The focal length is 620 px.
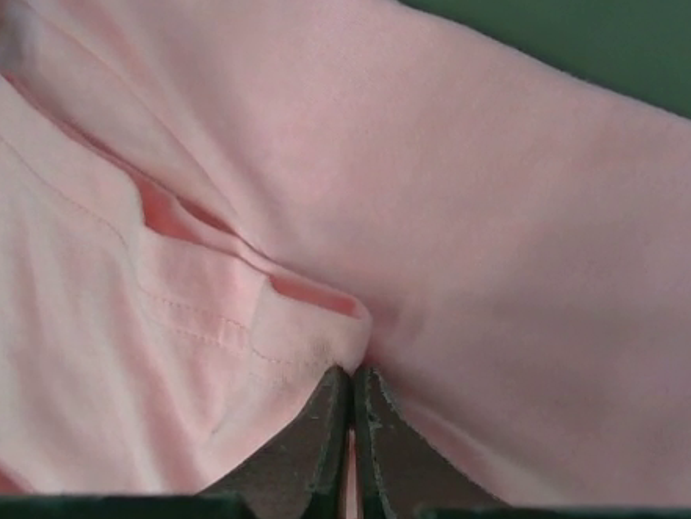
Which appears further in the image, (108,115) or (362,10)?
(108,115)

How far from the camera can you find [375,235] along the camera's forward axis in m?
0.149

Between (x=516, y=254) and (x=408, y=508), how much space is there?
0.079 m

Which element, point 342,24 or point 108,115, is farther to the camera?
point 108,115

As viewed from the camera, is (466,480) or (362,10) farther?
(362,10)

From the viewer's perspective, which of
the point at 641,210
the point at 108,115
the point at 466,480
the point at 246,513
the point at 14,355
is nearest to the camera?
the point at 246,513

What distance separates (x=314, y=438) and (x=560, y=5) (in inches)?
4.13

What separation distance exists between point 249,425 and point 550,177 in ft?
0.320

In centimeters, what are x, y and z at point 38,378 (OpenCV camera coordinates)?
(-9.8, 3.8, 19.7)

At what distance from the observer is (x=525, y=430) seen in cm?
13.6

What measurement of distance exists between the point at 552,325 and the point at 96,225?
0.430 ft

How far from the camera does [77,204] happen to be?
18.6 centimetres

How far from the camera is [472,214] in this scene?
0.140 meters

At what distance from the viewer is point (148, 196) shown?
0.572 ft

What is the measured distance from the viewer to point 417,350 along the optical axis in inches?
5.70

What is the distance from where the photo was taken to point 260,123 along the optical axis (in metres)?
0.160

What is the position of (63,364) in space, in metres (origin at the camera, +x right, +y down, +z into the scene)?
(-0.088, 0.033, 0.192)

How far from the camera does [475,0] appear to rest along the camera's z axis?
0.464ft

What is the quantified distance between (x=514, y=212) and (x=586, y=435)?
0.052 meters

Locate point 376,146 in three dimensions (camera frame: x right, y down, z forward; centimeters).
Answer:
(0.8, -2.7, 14.9)

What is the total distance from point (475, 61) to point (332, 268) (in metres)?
0.058

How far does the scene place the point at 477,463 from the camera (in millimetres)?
139

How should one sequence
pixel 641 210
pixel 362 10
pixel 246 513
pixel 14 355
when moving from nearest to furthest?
pixel 246 513 < pixel 641 210 < pixel 362 10 < pixel 14 355
